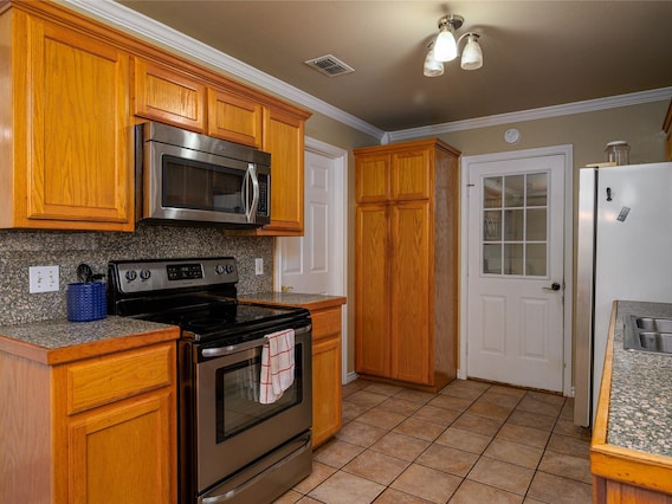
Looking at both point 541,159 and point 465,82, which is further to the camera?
point 541,159

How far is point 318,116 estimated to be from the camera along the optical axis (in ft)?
12.0

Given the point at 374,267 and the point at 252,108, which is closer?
the point at 252,108

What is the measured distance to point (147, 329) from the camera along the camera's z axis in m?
1.73

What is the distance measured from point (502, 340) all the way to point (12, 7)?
13.0 ft

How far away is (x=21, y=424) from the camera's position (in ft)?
5.12

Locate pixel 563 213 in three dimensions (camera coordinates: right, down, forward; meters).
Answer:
(1.90, -0.32, 3.72)

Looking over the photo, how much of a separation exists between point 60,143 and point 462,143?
339 centimetres

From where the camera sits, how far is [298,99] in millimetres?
3382

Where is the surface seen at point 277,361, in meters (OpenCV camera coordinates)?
(-0.28, 0.52, 2.11)

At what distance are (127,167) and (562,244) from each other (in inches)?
131

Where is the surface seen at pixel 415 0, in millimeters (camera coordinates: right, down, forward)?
(378, -1188, 2108)

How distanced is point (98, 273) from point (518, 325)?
11.0 ft

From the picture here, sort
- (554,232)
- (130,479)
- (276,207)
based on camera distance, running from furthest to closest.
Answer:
(554,232) > (276,207) > (130,479)

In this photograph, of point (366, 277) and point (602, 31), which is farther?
point (366, 277)

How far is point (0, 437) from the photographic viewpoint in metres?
1.68

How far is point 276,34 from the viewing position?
8.08ft

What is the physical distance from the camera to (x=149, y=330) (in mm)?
1714

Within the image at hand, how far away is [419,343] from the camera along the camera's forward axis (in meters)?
3.76

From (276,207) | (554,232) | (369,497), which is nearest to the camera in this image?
(369,497)

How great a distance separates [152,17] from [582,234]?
2801 millimetres

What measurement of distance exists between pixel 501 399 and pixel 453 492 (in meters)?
1.57

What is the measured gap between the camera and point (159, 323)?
188 cm
